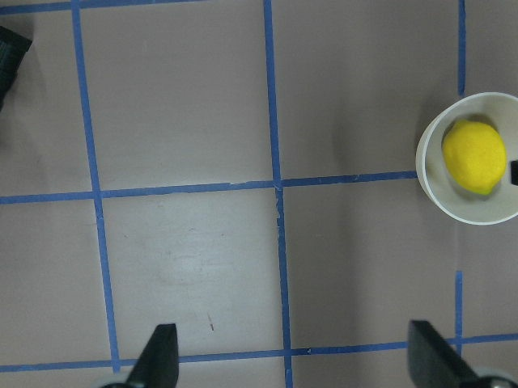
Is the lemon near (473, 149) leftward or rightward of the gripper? right
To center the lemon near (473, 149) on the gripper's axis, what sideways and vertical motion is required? right by 0.235 meters, up by 0.080 meters
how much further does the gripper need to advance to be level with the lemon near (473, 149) 0.293 meters
